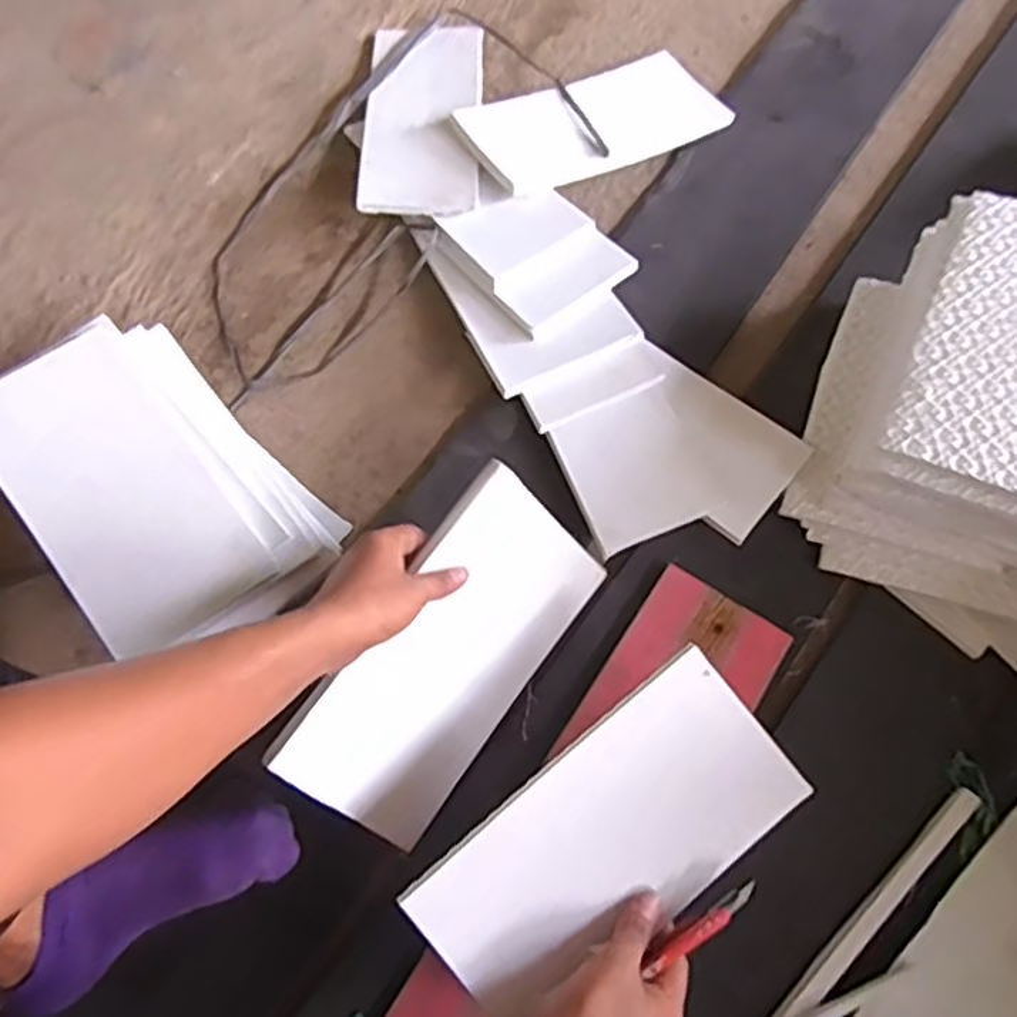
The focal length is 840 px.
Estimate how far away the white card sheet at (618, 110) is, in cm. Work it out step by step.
Edges: (476, 157), (708, 90)
Physical size ≈ 25.8 cm
Size in the image = √((708 − 476)² + (157 − 90)²) = 241 px
Depth = focal length × physical size / size in the image = 840 × 25.8 / 241 = 89.9 cm
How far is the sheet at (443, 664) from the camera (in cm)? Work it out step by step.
Edges: (552, 515), (331, 809)
Physical size ≈ 29.2 cm
Size in the image = √((552 − 331)² + (809 − 515)²) = 368 px
Depth = focal length × physical size / size in the image = 840 × 29.2 / 368 = 66.7 cm
